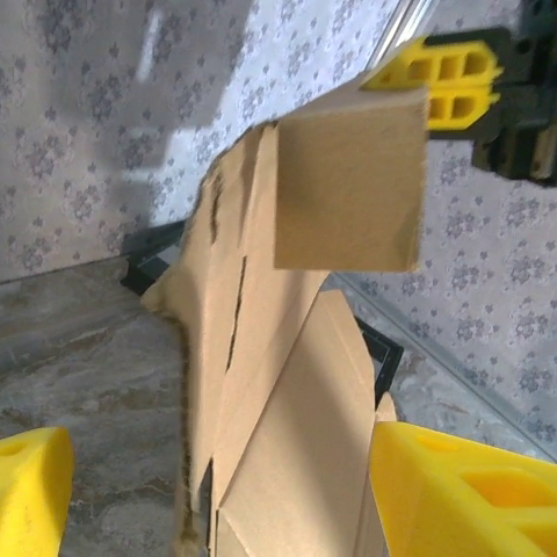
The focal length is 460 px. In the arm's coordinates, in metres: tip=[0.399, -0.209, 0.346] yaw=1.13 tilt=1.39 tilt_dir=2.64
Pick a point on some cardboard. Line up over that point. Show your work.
Cardboard: at (228, 279)
Going straight down, the gripper lands: below the image
Error right in the image ≈ 0.003 m
Error up in the image ≈ 0.058 m
Image right, in the arm's axes = (cos(yaw), sin(yaw)) = (cos(1.13), sin(1.13)) = (0.427, 0.904)
Image up, in the arm's axes = (-sin(yaw), cos(yaw)) = (-0.904, 0.427)
Move = error right × image right + error up × image up = 0.003 × (0.427, 0.904) + 0.058 × (-0.904, 0.427) = (-0.051, 0.027) m
New position = tip + move = (0.399, -0.209) + (-0.051, 0.027) = (0.348, -0.182) m
Distance to move = √((-0.051)² + 0.027²) = 0.058 m
Lined up before the move (within 0.02 m)? 0.058 ≥ 0.02, so no
